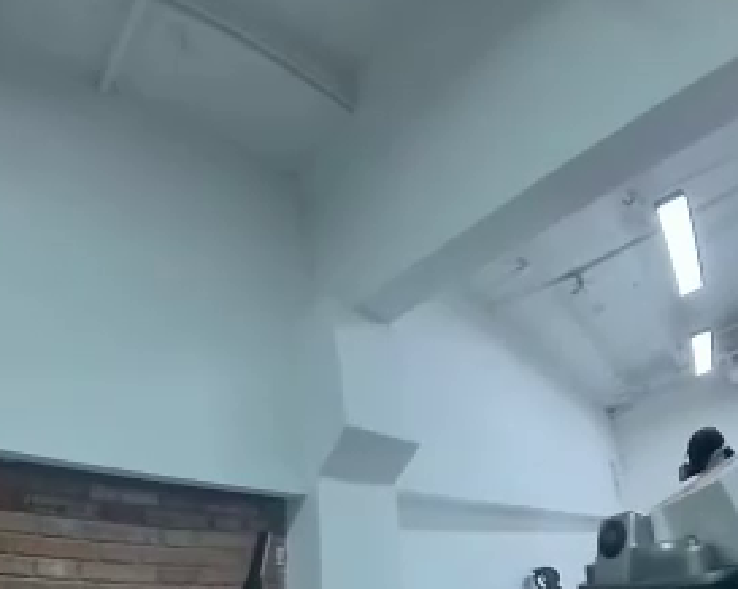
Based on this photo, what's the distance between point (585, 312) and point (439, 390) (meters)? Somewhere around 2.0 m.
Based on this photo, what's the distance between point (414, 293) and point (271, 260) (meters)? Somewhere around 0.6 m.
Based on this photo, what's the distance between point (247, 530) and point (379, 314) (meters)? Somewhere around 1.0 m.
Point (585, 312): how much farther than point (439, 390) (meters)? Roughly 1.4 m.
Tell me whether point (379, 314) is closer to the camera than point (493, 557). Yes.
Assess if point (247, 530) is at a larger distance from the camera than point (414, 293). No.
